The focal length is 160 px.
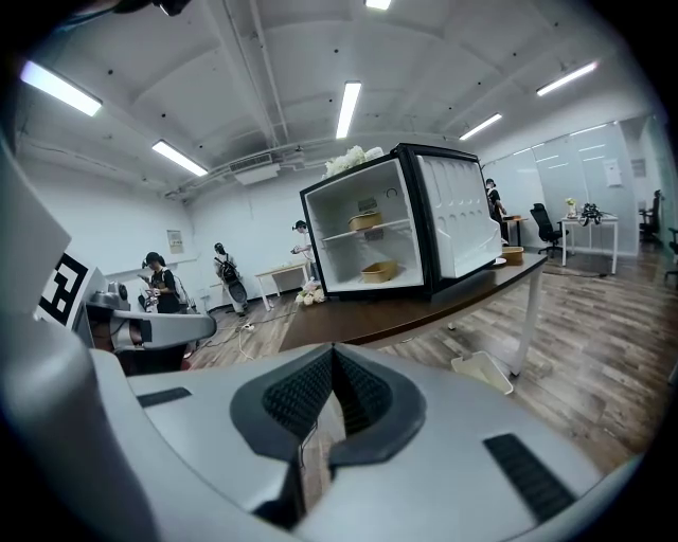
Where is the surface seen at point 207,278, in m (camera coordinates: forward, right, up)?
(3.629, -3.509, -0.343)

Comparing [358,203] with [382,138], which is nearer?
[358,203]

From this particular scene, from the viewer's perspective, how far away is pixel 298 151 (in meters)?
2.765

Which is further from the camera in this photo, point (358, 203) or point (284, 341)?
point (358, 203)

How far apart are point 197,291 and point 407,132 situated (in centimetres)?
677.8

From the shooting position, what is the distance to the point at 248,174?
9.794 ft

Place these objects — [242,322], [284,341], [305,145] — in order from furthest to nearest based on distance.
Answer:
[305,145] > [242,322] > [284,341]

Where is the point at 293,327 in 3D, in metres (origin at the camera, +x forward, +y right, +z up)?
(0.519, -0.147, -0.211)

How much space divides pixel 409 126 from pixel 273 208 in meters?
4.070

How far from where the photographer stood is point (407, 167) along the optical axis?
40.0cm

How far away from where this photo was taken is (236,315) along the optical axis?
9.892 ft

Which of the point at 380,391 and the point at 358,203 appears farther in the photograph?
the point at 358,203

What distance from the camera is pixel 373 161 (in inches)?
18.55

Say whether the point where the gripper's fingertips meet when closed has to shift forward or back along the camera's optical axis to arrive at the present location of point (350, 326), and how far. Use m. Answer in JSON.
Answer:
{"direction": "forward", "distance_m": 0.344}

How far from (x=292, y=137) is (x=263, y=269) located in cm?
316.4

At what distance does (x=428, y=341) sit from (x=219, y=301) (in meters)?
4.713

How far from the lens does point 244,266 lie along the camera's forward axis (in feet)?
12.069

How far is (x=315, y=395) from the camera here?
0.276 ft

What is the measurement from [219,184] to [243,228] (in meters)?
1.442

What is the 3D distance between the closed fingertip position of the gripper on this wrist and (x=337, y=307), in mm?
517

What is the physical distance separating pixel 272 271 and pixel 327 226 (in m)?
2.627

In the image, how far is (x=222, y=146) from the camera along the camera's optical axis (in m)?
2.439

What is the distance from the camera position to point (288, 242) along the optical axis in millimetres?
3706

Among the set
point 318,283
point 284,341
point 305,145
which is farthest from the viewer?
point 305,145

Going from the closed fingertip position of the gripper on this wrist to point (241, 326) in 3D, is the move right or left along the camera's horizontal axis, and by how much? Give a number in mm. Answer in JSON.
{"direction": "left", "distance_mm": 1677}

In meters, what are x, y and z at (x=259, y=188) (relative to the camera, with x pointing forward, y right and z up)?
(3.513, -1.928, 1.919)

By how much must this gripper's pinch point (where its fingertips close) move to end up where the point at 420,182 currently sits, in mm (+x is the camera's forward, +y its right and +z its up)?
(288, 243, 291)
